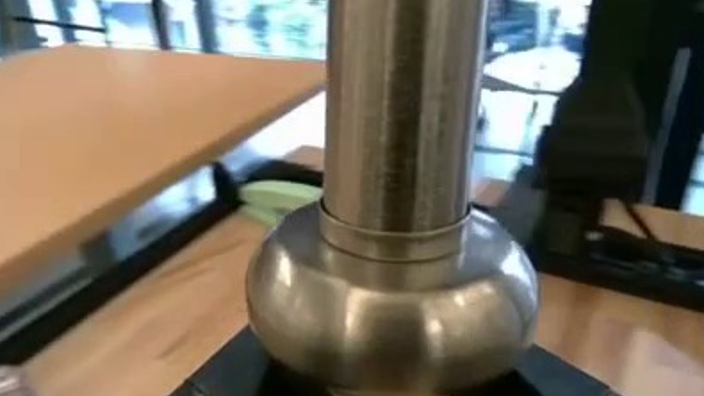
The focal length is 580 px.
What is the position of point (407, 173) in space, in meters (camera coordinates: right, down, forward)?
(0.006, -0.003, 0.068)

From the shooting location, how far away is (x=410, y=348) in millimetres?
68

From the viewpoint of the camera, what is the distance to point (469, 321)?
0.228 feet

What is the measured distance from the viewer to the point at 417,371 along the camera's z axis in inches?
2.68

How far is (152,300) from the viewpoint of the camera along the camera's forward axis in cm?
58.9

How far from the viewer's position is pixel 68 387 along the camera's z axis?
0.466m

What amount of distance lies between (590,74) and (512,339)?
46.8 centimetres

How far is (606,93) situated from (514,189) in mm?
112

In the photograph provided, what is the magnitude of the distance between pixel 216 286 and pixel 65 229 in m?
0.166

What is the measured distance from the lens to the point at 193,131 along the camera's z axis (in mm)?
861

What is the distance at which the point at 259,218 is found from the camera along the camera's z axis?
0.731m

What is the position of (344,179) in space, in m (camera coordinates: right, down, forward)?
(-0.001, -0.002, 0.071)

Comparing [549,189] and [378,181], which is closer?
[378,181]

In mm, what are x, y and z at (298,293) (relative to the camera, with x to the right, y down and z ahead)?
(-7, 12, 72)

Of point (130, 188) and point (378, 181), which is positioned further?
point (130, 188)

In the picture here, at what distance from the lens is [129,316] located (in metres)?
0.561

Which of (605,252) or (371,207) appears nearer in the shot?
(371,207)

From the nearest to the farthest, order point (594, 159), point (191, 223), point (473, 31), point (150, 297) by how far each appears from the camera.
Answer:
point (473, 31)
point (594, 159)
point (150, 297)
point (191, 223)

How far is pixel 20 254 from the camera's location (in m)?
0.524

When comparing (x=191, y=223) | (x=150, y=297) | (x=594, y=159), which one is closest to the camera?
(x=594, y=159)

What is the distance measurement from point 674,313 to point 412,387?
583 millimetres

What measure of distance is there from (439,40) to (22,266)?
55.9 centimetres
